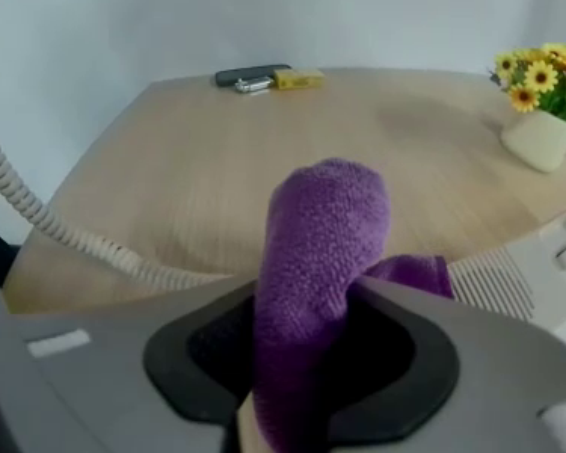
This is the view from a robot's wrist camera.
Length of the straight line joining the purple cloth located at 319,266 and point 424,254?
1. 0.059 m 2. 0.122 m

2

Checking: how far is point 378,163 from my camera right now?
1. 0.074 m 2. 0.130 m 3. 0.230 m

3

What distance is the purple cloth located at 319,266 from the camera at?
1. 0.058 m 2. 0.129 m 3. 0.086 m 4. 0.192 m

3

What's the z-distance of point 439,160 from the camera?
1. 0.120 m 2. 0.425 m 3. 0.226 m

3

